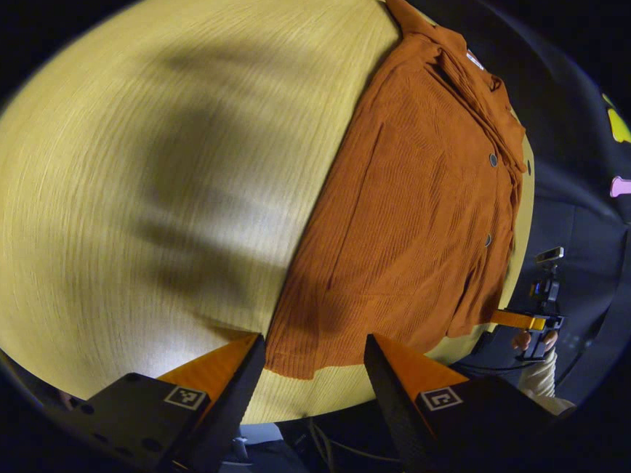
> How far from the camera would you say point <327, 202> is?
12.9 centimetres
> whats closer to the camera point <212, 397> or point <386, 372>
point <212, 397>
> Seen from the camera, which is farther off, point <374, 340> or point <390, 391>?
point <374, 340>
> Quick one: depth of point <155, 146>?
8.2 centimetres
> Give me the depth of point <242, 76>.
8.9 centimetres
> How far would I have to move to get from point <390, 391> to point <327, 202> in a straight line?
11.4 centimetres
